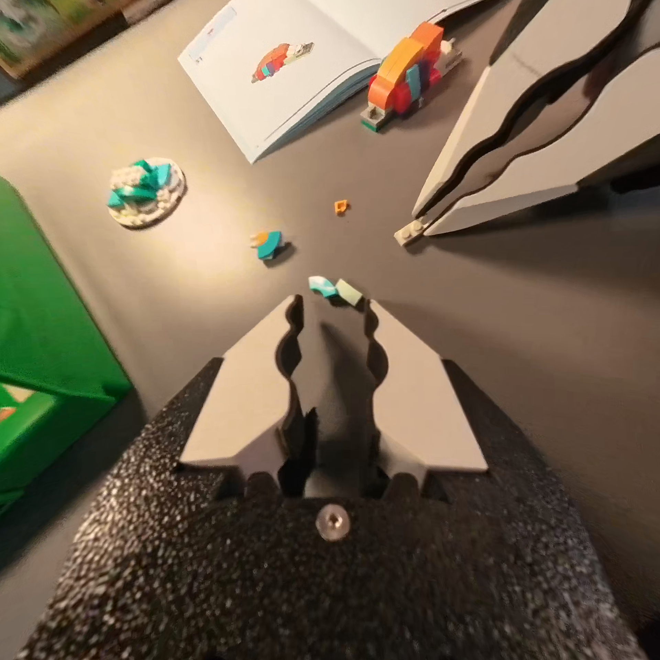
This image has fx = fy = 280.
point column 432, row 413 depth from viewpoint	8 centimeters
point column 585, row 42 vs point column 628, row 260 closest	point column 585, row 42
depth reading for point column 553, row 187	11 centimeters
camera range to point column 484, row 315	14 centimeters
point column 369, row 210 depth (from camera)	17 centimeters
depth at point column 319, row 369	15 centimeters
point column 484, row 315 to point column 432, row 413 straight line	9 centimeters
